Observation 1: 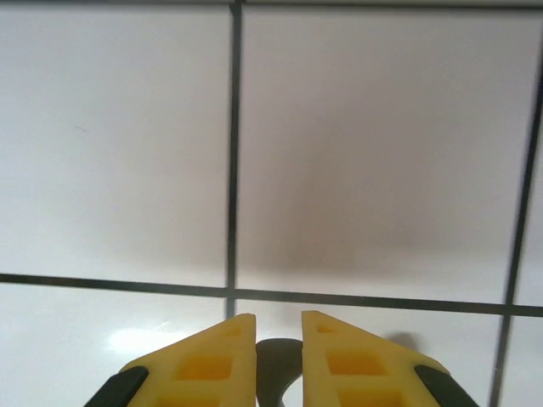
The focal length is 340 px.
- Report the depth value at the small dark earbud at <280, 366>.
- 92 millimetres.
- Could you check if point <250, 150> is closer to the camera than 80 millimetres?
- No.
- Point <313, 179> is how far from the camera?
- 116 millimetres.
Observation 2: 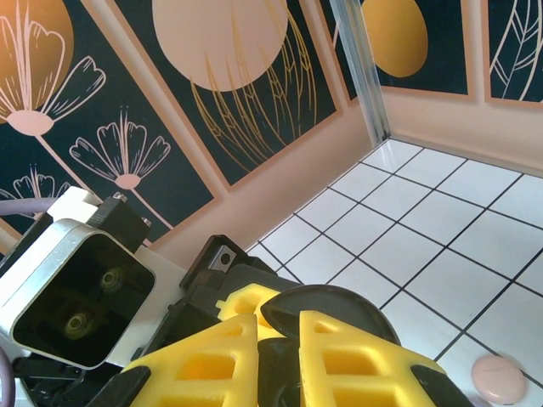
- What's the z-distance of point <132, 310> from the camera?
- 131 millimetres.
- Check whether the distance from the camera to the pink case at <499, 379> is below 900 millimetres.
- Yes.
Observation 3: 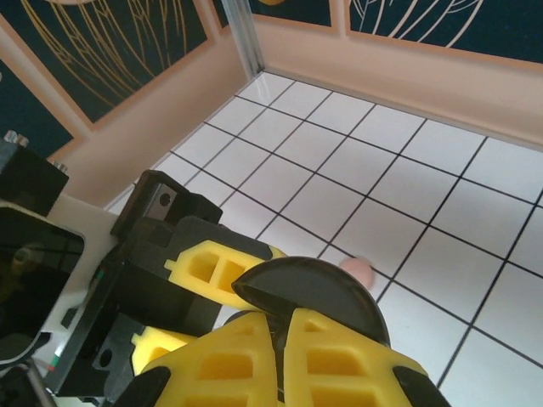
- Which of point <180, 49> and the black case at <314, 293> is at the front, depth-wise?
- The black case at <314, 293>.
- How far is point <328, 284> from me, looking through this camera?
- 91 millimetres.
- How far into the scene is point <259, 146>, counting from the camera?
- 650 millimetres.
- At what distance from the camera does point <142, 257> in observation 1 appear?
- 124 millimetres.
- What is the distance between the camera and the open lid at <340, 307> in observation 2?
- 100 millimetres.
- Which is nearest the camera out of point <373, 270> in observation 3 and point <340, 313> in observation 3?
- Point <340, 313> in observation 3.
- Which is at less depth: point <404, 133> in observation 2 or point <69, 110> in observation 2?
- Point <69, 110> in observation 2.
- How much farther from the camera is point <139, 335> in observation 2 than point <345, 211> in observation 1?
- 38 millimetres.
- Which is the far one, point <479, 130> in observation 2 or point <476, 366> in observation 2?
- Point <479, 130> in observation 2.
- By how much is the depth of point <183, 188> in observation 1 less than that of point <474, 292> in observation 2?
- 333 millimetres.
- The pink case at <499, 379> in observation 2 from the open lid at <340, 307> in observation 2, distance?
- 374 millimetres.
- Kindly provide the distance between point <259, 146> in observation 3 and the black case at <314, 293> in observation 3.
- 576 millimetres.
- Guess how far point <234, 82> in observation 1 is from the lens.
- 114 millimetres.
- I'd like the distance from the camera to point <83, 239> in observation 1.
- 124 millimetres.
